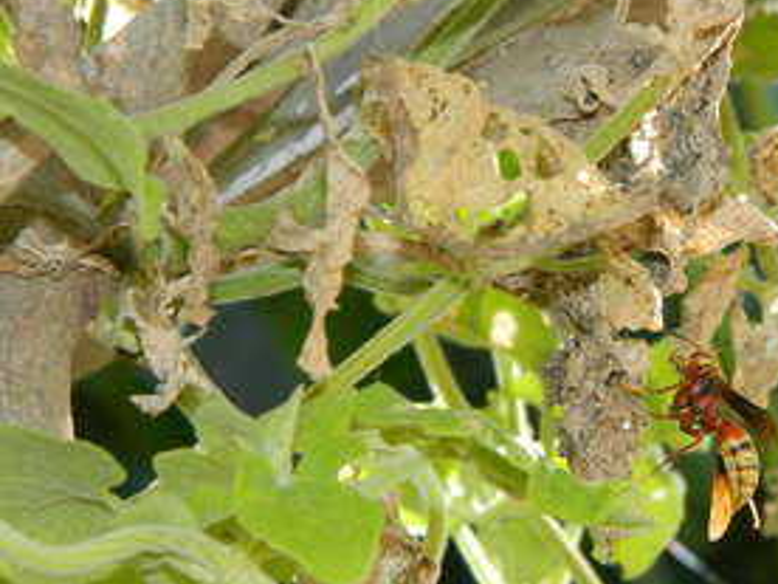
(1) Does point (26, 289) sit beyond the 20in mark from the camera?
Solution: No.
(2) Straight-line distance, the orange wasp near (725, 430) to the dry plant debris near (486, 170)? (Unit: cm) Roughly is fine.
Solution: 6
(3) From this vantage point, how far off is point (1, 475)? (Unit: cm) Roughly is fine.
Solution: 36
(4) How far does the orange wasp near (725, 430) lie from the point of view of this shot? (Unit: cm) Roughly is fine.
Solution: 42
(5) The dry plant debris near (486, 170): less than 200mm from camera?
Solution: No.
